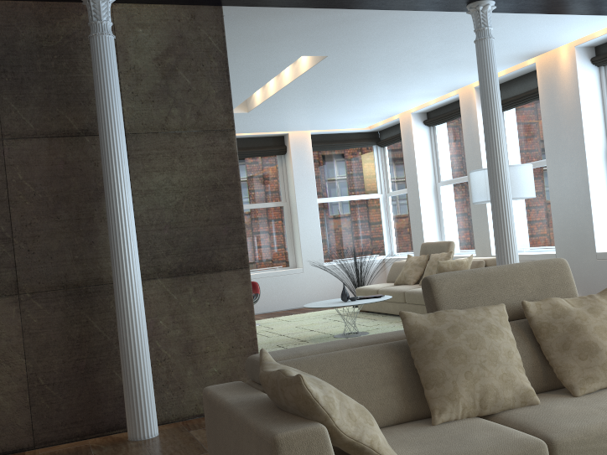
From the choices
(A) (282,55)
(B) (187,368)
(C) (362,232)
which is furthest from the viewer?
(C) (362,232)

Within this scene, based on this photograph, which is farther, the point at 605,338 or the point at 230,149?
the point at 230,149

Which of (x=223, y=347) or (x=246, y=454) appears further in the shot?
(x=223, y=347)

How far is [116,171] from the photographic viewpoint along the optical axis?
15.8 feet

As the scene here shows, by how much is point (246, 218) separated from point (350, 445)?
1051cm

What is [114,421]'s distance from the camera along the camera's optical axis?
5.03m

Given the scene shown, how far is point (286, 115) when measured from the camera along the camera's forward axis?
10906 mm

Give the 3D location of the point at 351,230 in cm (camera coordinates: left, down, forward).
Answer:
(-88, 5, 1343)

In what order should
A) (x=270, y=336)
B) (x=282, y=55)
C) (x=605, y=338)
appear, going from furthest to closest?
(x=270, y=336) → (x=282, y=55) → (x=605, y=338)

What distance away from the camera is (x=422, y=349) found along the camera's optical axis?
3.00 meters

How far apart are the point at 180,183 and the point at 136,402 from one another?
1.51 m

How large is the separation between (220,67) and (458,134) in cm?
660

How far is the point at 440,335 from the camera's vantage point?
301 centimetres

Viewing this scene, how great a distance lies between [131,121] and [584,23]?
4652 millimetres

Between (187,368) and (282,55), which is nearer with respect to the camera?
(187,368)

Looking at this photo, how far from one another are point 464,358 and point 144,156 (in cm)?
301

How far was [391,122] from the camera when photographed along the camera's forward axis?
1269 cm

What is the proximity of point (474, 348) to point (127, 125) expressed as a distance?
123 inches

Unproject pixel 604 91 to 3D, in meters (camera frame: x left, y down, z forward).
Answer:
(-3.41, -1.54, 8.29)

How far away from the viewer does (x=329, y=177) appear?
527 inches

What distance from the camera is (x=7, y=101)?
491cm

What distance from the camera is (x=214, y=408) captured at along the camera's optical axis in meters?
2.94

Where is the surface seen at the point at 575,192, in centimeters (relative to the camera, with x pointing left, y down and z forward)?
(-313, -41, 840)
